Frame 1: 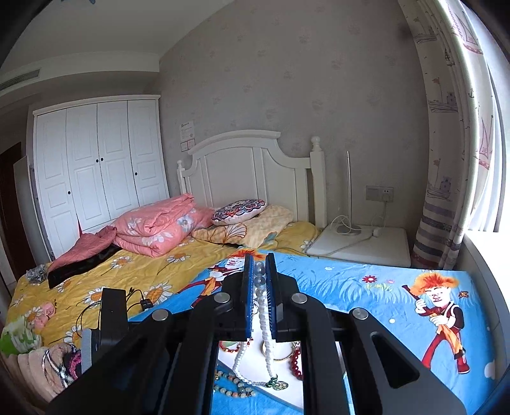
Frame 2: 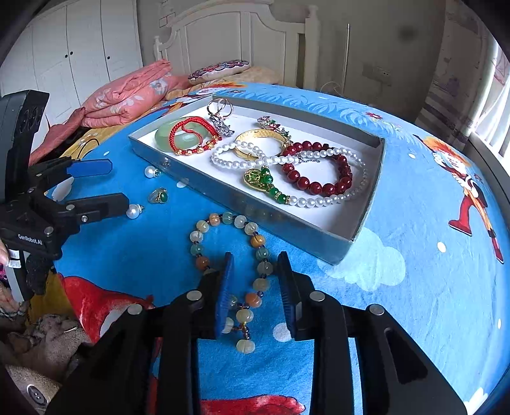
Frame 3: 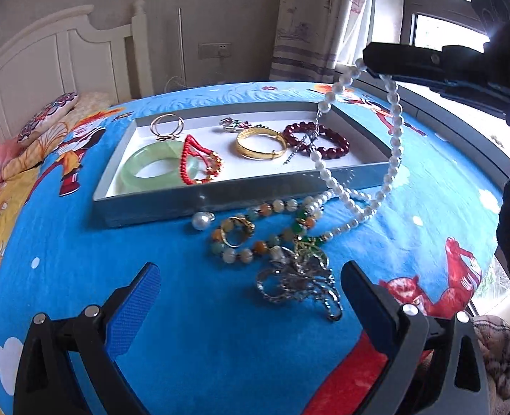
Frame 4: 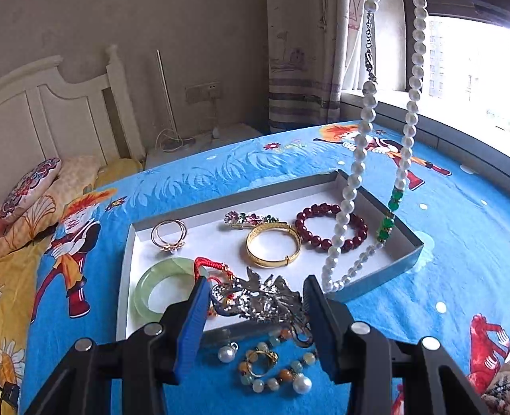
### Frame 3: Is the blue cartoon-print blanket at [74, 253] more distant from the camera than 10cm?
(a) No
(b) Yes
b

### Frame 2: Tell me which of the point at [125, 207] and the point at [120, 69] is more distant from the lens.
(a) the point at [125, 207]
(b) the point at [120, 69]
b

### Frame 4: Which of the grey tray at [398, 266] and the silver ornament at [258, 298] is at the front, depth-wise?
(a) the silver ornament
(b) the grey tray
a

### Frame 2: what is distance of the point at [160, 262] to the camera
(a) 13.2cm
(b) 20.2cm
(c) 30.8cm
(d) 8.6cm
a

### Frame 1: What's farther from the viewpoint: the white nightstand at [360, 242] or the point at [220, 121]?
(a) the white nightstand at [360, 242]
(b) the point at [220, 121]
b

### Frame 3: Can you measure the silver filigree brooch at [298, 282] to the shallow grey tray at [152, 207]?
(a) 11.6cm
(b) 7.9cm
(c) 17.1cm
a

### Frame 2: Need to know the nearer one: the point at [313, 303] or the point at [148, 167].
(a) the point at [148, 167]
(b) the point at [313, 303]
b

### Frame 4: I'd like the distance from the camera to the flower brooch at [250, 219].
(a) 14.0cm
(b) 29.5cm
b

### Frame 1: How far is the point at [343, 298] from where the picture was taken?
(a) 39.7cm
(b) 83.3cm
a

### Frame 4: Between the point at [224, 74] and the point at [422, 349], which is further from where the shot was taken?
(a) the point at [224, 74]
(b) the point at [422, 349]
a

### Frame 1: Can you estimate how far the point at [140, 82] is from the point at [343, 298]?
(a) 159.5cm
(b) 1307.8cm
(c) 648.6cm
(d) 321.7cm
d

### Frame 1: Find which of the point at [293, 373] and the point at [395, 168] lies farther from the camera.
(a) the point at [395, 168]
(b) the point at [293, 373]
a

